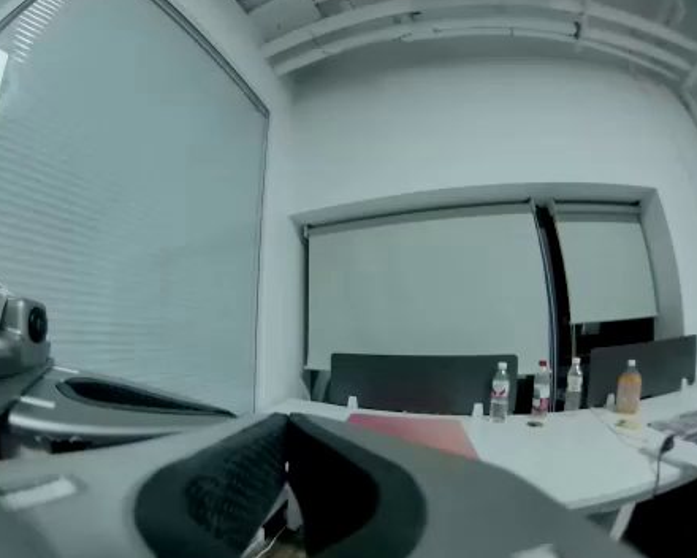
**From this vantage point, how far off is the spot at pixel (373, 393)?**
1.012 m

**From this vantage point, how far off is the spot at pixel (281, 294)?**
1.171 m

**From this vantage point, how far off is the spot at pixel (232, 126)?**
0.895 m

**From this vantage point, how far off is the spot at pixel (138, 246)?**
0.482 m

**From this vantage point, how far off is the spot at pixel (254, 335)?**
0.949 m

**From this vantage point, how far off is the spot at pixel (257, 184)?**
1.057 m

